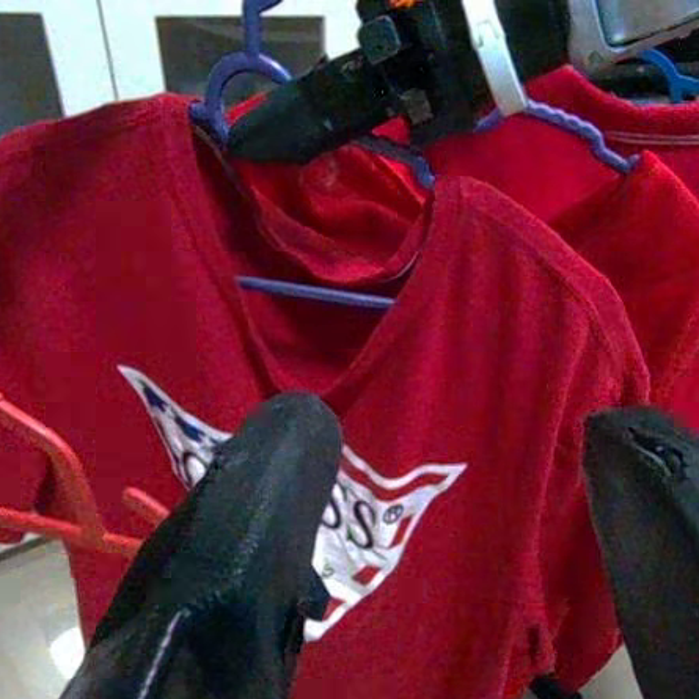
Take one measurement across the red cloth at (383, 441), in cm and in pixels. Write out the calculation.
Actual size ≈ 37.5 cm
Edge pixels: (86, 114), (555, 631)
Size in pixels = √((555 − 86)² + (631 − 114)²) = 698 px
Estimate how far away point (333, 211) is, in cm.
34.5
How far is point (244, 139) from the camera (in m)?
0.258
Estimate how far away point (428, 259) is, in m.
0.283
